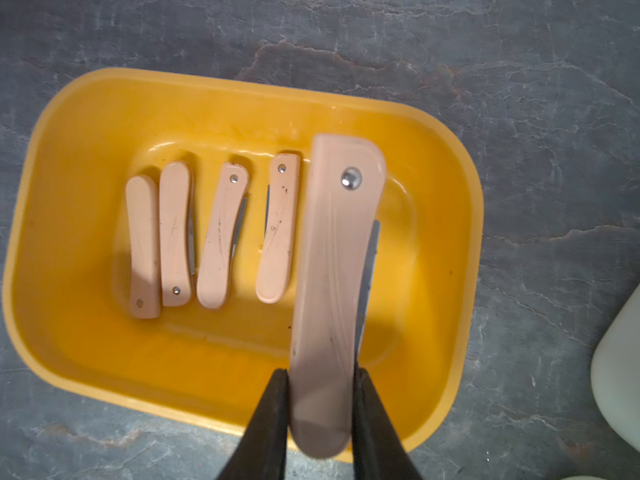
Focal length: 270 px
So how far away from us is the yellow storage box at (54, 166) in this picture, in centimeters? I'd estimate 15.5 cm.
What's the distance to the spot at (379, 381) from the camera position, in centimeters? Roughly 18.8 cm.
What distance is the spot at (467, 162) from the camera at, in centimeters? Roughly 13.5 cm.
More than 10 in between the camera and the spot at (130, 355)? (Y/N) N
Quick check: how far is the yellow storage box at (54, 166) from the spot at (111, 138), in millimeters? Best guess: 40 mm.
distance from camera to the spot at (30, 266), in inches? The depth is 5.9 in.
